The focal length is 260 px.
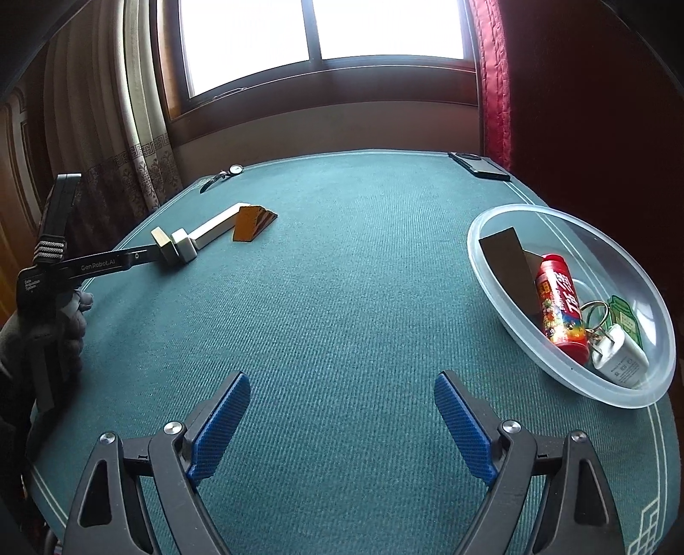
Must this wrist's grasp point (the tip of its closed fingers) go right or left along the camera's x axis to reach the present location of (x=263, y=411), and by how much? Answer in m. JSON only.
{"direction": "left", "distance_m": 0.046}

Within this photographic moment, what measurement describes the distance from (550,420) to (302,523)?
0.473ft

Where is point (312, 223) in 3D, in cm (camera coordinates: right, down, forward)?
(-3.4, -8.6, 28.3)

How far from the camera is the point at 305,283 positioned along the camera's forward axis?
21.0cm

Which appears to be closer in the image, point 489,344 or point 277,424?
point 277,424

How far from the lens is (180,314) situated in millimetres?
201

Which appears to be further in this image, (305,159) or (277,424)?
(305,159)

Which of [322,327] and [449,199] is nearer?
[322,327]

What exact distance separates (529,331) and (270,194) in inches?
14.93

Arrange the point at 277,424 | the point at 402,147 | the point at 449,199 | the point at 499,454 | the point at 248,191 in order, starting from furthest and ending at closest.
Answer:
the point at 402,147 → the point at 248,191 → the point at 449,199 → the point at 277,424 → the point at 499,454

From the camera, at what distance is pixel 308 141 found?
675 mm

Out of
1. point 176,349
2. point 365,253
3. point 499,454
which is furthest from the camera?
point 365,253

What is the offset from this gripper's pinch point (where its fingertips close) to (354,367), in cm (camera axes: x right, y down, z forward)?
(0.6, 0.3, 2.3)

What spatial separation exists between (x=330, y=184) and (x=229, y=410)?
35.9 centimetres

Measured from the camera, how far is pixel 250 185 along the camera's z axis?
0.436 m

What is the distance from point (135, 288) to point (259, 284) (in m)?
0.182

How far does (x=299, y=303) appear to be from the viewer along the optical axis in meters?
0.194

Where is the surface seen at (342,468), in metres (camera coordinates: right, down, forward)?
(0.000, 0.082, 0.110)

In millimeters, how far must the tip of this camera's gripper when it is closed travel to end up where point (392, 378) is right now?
32

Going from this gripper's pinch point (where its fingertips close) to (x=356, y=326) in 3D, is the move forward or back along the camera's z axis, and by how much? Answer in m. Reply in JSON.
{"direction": "forward", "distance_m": 0.044}

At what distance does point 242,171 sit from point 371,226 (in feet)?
1.486

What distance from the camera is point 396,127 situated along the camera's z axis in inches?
24.11

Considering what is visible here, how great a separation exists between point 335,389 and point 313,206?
0.797 feet

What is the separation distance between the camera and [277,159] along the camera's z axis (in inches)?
28.40

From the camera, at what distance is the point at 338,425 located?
12.7 cm

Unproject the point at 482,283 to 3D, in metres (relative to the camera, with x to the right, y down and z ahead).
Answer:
(0.085, -0.011, 0.144)

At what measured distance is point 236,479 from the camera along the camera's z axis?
0.106 meters
